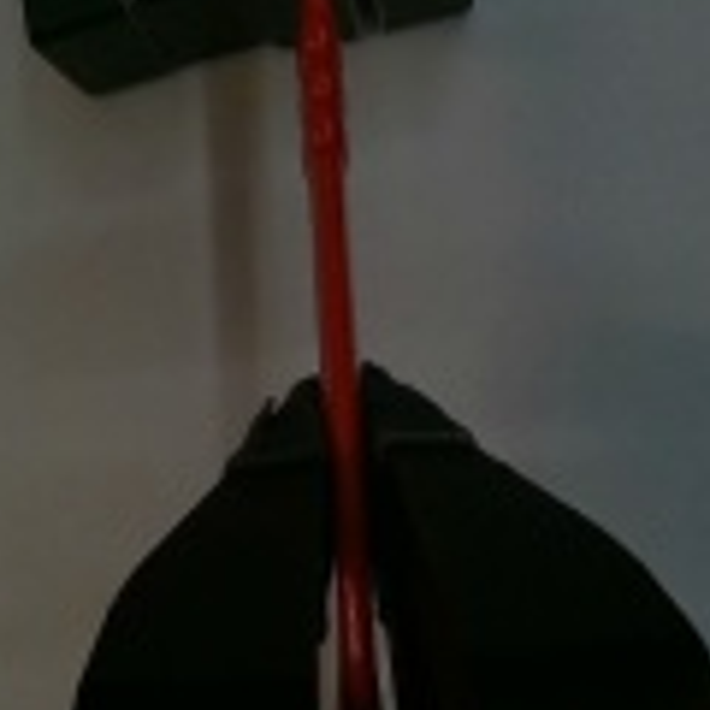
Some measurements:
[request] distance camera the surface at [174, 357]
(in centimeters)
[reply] The camera is 21.7 centimeters from the surface at [174, 357].
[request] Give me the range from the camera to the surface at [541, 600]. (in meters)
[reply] I'd estimate 0.082 meters.
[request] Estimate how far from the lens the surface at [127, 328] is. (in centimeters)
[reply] Approximately 21.8 centimeters.
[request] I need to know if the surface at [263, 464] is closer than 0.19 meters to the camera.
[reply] Yes
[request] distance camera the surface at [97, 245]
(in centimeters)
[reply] It's roughly 21.9 centimeters from the lens.
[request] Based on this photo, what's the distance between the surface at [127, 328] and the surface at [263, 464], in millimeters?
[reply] Best guess: 119 millimeters.
